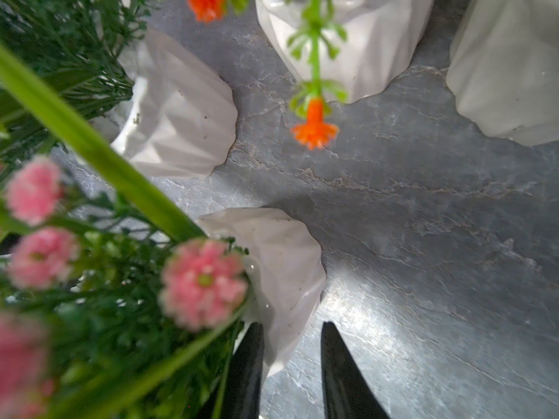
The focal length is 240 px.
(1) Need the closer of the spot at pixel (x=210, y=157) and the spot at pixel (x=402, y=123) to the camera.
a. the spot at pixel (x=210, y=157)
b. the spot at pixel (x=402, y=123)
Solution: b
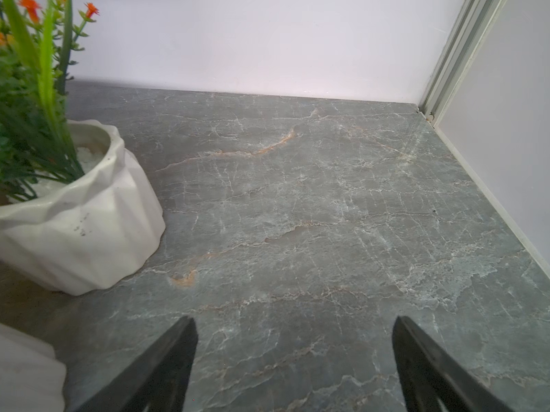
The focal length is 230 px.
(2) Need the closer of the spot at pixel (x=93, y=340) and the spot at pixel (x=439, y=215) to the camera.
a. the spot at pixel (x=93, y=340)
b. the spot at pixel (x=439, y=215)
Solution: a
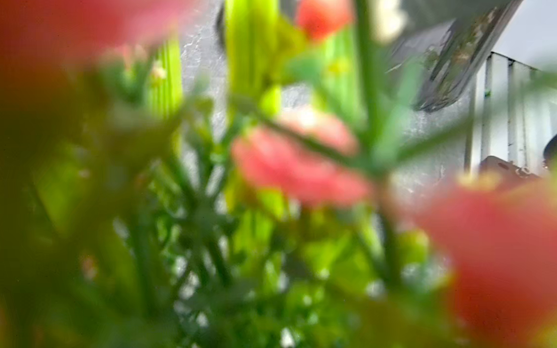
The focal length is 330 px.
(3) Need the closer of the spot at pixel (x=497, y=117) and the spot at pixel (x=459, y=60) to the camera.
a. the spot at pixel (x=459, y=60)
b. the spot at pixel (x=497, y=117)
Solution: a
